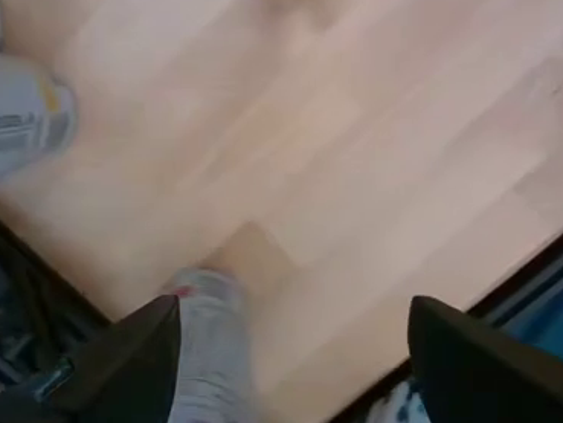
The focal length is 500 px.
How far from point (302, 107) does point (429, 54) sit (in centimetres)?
8.0

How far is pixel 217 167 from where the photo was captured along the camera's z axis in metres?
0.30

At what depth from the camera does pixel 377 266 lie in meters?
0.33

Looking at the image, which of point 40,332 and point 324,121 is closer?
point 40,332

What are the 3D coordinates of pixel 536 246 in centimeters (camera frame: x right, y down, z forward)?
(16.7, 2.4, 34.2)

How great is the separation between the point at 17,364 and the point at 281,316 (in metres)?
0.16

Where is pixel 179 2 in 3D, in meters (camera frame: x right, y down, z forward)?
(-0.057, -0.115, 0.272)

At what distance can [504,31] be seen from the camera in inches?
12.04

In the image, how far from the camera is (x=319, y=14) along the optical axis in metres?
0.29

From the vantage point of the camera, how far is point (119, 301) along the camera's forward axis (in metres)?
0.30

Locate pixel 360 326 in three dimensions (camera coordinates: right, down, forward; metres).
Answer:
(0.053, 0.078, 0.337)

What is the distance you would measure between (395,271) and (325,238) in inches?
2.09

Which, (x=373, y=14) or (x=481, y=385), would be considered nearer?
(x=481, y=385)

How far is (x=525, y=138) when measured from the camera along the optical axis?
323mm

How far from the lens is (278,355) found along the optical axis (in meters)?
0.33

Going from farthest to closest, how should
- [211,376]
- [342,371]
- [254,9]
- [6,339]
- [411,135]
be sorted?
[342,371]
[411,135]
[254,9]
[6,339]
[211,376]

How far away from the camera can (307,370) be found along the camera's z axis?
34.0 cm

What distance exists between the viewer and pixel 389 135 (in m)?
0.31

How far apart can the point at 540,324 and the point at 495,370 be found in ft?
1.04

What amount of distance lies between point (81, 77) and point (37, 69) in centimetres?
3.5

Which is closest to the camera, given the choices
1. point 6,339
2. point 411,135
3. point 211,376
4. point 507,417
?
point 507,417

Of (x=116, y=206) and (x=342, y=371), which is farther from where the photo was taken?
(x=342, y=371)

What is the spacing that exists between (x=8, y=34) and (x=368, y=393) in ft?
1.06
